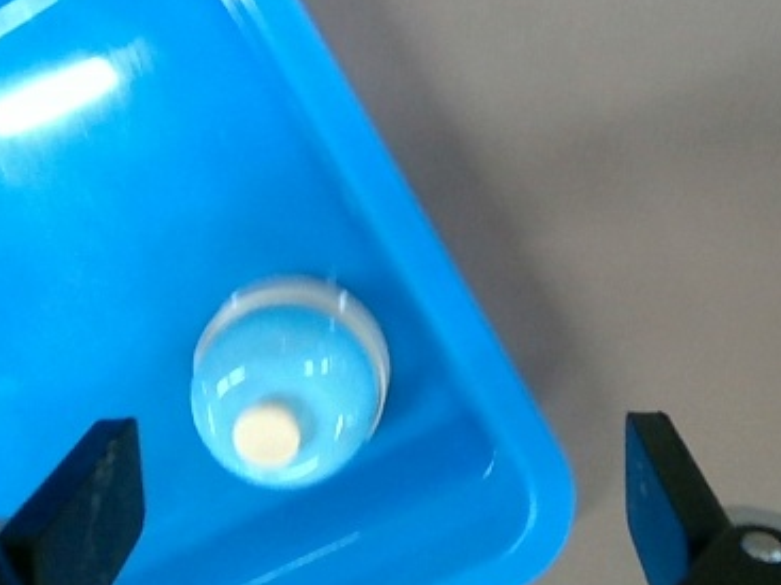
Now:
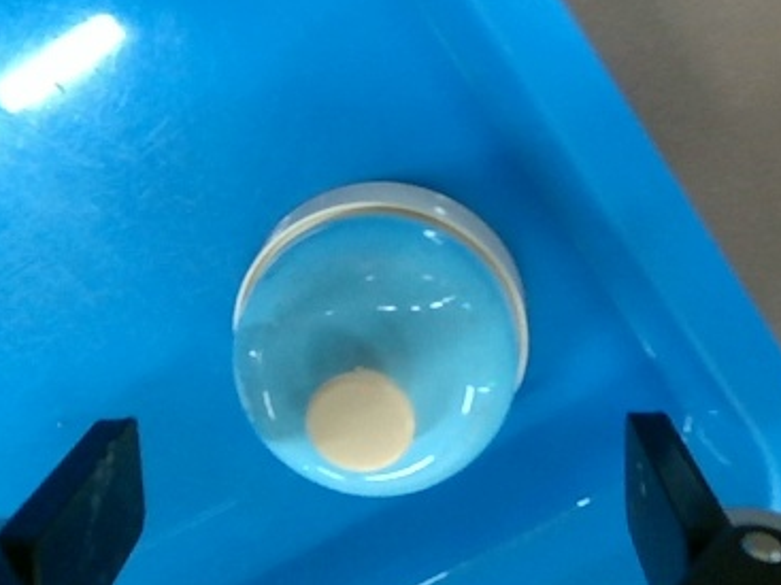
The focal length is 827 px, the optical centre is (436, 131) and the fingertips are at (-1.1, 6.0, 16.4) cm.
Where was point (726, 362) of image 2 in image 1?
[501, 427]
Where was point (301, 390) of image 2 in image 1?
[232, 415]
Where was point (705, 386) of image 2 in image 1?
[498, 441]
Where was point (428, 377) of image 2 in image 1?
[313, 409]
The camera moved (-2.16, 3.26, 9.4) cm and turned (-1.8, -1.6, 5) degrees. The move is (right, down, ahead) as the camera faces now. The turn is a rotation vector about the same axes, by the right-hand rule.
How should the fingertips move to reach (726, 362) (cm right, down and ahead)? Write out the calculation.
Match in image 1: (501, 427)
Lens distortion: small
With the camera's turn undone = (501, 427) rotated by (1.8, 1.6, -5) degrees = (548, 391)
Disparity in x = 548 - 726 = -178 px
Pixels from centre = 548 - 436 = 112 px
Depth = (focal length * move right - pixels from centre * move ahead) / disparity = (827 * (-2.16) - 112 * 9.4) / (-178) = (-1786.32 - 1052.8) / (-178) = -2839.12 / (-178) = 16.0 cm
Right of the camera = (x - centre x) * depth / focal length = (726 - 436) * 16.0 / 827 = 5.6 cm
Down from the camera = (y - centre y) * depth / focal length = (362 - 131) * 16.0 / 827 = 4.5 cm
From the fingertips = (right, down, depth) - fingertips = (5.6, 4.5, 16.0) - (-1.1, 6.0, 16.4) = (6.7, -1.5, -0.4) cm
Is that point where the fingertips would close? no
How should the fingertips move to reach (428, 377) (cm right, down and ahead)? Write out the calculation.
Match in image 1: (313, 409)
Lens distortion: small
With the camera's turn undone = (313, 409) rotated by (1.8, 1.6, -5) degrees = (361, 388)
Disparity in x = 361 - 428 = -67 px
Pixels from centre = 361 - 436 = -75 px
Depth = (focal length * move right - pixels from centre * move ahead) / disparity = (827 * (-2.16) - (-75) * 9.4) / (-67) = (-1786.32 - (-705)) / (-67) = -1081.32 / (-67) = 16.1 cm
Right of the camera = (x - centre x) * depth / focal length = (428 - 436) * 16.1 / 827 = -0.2 cm
Down from the camera = (y - centre y) * depth / focal length = (377 - 131) * 16.1 / 827 = 4.8 cm
From the fingertips = (right, down, depth) - fingertips = (-0.2, 4.8, 16.1) - (-1.1, 6.0, 16.4) = (0.9, -1.2, -0.3) cm
Is that point where the fingertips would close? maybe
